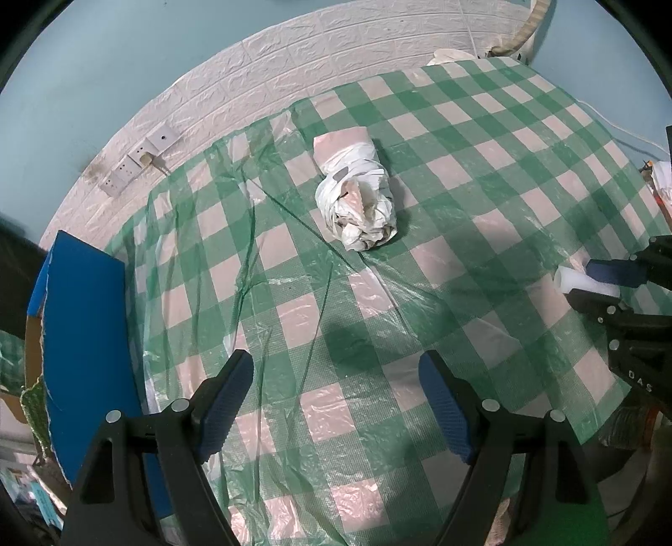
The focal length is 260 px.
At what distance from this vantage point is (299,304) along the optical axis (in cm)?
18.6

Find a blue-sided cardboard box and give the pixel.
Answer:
(80, 336)

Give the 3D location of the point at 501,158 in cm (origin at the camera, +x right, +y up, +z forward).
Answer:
(15.9, 11.9, 18.6)

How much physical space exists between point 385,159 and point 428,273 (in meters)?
0.115

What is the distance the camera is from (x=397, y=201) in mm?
199

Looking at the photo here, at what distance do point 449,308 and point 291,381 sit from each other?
0.118 metres

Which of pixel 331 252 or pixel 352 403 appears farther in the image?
pixel 331 252

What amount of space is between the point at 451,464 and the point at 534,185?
233 mm

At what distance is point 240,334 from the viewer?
0.604 feet

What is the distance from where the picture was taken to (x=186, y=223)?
0.757 feet

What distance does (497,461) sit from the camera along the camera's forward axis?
0.147ft

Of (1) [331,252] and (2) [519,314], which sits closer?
(2) [519,314]

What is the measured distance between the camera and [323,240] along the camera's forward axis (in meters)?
0.199

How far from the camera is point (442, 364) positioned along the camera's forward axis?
9.5 cm

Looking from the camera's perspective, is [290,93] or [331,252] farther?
[290,93]

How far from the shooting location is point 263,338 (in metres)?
0.181

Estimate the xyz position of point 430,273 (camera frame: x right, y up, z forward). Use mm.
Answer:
(68, 7, 173)

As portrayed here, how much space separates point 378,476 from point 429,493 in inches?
1.33
